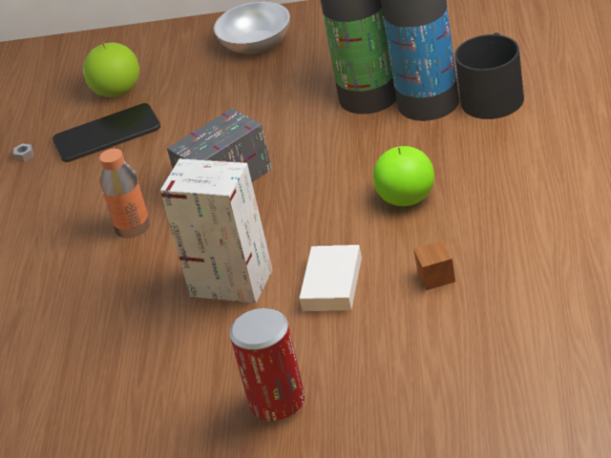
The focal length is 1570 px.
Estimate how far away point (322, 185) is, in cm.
213.3
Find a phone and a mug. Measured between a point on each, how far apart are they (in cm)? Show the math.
Phone: at (106, 132), depth ~ 230.8 cm
Mug: at (490, 76), depth ~ 214.1 cm
Difference across the image ~ 54.7 cm
Depth difference = 230.8 - 214.1 = 16.7 cm
Distance = sqrt(difference across the image**2 + depth difference**2) = sqrt(54.7**2 + 16.7**2) = 57.2 cm
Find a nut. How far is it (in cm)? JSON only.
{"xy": [23, 153], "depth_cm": 229.2}
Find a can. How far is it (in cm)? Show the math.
Pixel: (267, 364)
Edges: (253, 309), (281, 418)
Apparent size = sqrt((281 - 253)**2 + (418 - 309)**2) = 113 px
Actual size ~ 13.1 cm
Depth = focal length * actual size / apparent size = 1570 * 13.1 / 113 = 182.0 cm
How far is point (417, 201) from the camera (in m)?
2.04
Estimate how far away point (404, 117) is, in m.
2.22
